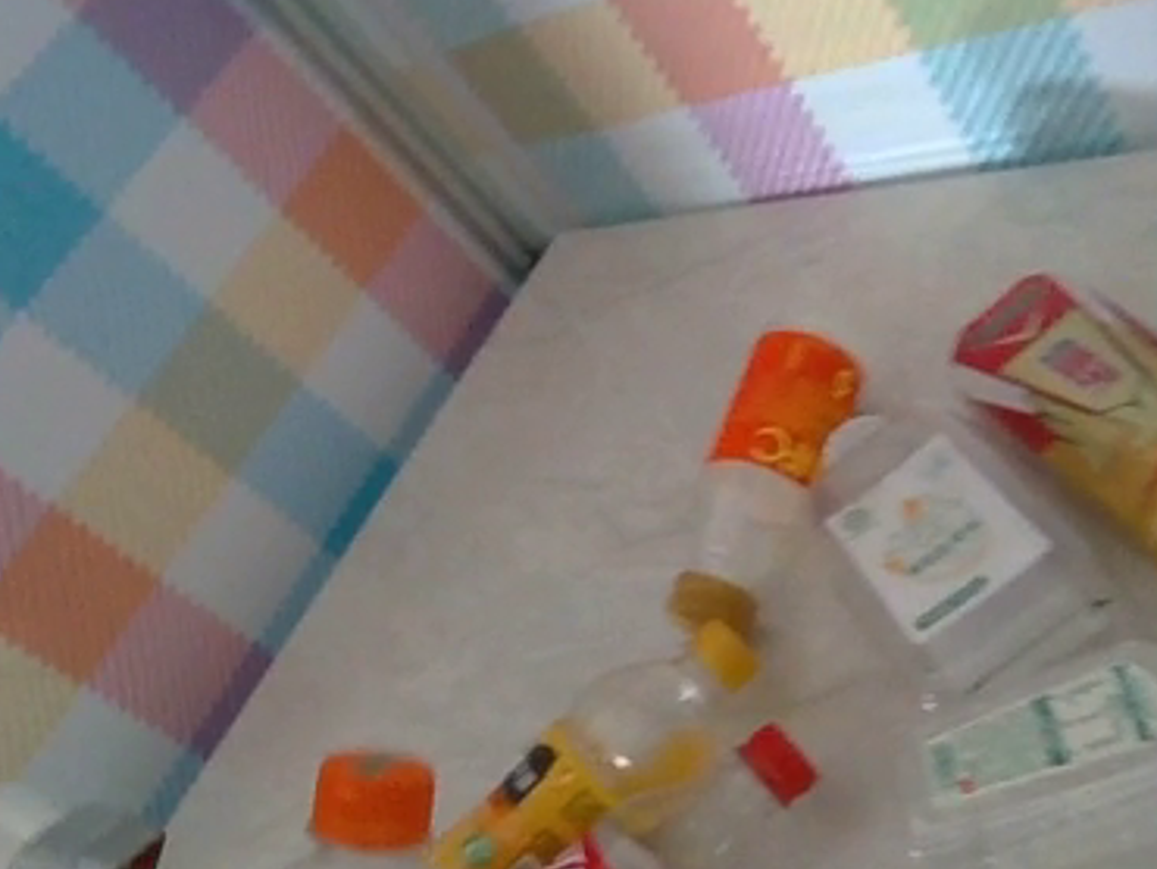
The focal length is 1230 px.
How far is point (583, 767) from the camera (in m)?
0.506
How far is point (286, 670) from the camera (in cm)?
81.7
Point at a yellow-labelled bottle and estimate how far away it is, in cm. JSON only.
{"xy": [545, 795], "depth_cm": 51.0}
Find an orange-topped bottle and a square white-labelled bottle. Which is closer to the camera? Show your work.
Orange-topped bottle: pixel (773, 423), depth ≈ 56.9 cm
Square white-labelled bottle: pixel (933, 532), depth ≈ 47.5 cm
Compare the depths: 47.5 < 56.9
Answer: square white-labelled bottle
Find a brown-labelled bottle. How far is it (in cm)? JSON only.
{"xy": [1127, 407], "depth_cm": 43.6}
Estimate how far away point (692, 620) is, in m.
0.554
